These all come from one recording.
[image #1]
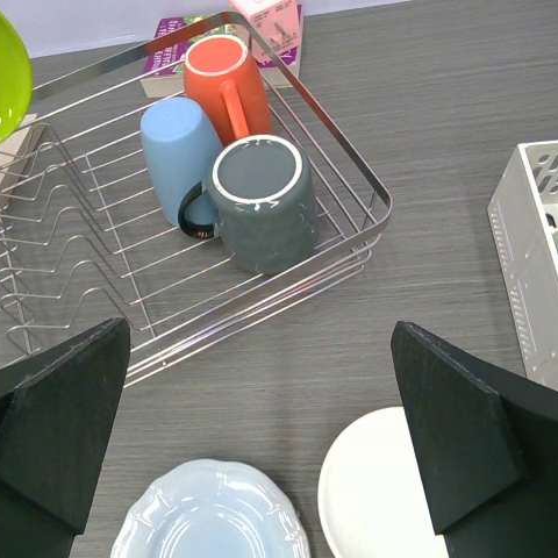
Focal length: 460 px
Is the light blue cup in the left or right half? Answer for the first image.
left

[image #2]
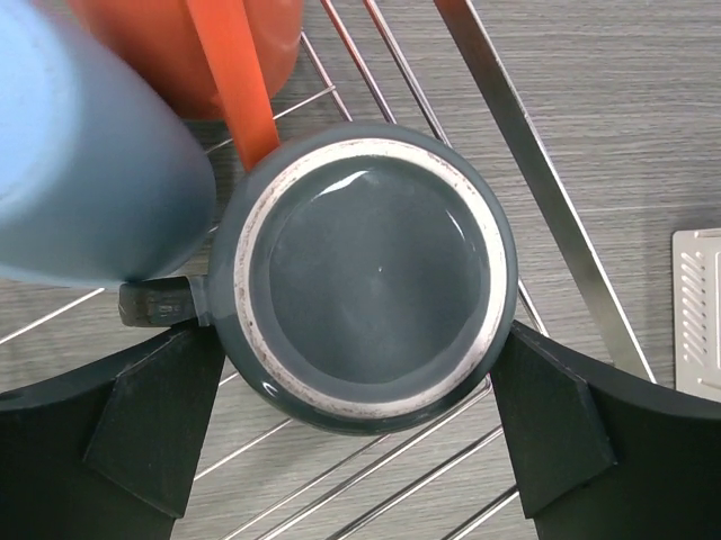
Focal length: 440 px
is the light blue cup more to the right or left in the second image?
left

